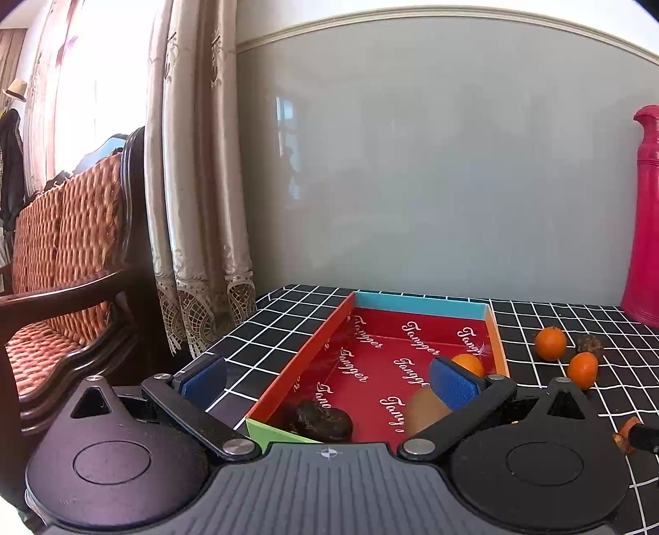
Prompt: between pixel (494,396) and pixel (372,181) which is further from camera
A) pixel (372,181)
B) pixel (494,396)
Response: A

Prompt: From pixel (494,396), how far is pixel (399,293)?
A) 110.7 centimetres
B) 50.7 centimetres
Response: B

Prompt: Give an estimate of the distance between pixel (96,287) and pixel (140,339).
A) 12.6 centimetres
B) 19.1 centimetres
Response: B

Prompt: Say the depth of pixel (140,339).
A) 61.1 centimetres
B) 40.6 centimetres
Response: A

